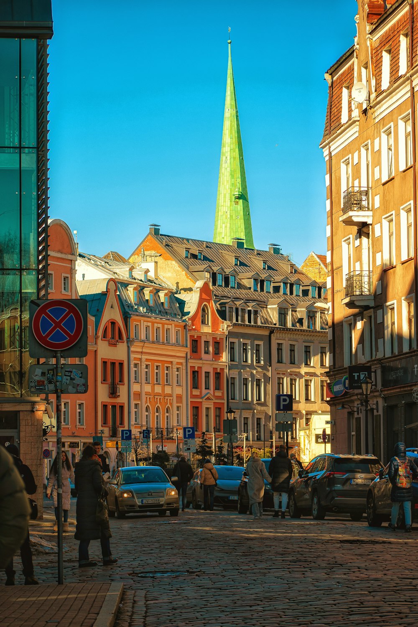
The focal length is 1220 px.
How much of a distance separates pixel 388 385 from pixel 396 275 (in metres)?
4.26

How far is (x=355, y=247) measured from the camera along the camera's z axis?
5253cm

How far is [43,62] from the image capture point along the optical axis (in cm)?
3225

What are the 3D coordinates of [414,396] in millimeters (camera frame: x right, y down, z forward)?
(6977, 2809, 41500)

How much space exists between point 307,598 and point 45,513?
26.1 meters

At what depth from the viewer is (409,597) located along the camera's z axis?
40.3 feet

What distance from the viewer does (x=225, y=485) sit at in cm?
4062

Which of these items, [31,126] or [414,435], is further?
[414,435]

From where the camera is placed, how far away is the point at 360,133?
171ft

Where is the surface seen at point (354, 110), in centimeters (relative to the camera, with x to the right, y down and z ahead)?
(627, -874, 5250)

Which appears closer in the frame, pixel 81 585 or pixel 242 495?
pixel 81 585

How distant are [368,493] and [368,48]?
1106 inches

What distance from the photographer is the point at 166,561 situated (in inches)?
713

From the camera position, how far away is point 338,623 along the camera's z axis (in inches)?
412

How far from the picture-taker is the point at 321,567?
15969mm

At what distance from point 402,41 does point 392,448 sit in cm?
1574

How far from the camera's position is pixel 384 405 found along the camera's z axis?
47719 mm

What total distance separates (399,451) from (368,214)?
88.8 feet

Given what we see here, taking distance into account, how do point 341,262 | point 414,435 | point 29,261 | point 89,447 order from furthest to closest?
point 341,262 → point 414,435 → point 29,261 → point 89,447

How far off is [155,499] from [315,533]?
11210 mm

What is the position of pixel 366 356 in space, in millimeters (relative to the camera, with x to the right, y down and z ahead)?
(6573, 1790, 50938)

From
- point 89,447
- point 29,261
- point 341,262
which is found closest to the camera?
point 89,447
